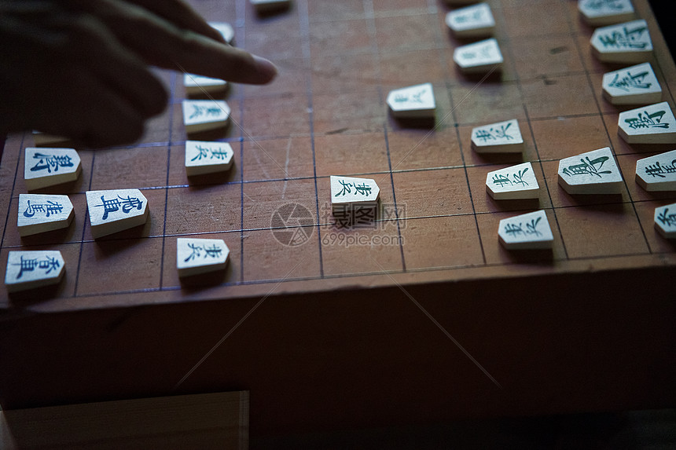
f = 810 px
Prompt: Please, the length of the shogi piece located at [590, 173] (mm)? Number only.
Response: 29

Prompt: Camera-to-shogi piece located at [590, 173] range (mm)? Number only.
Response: 373

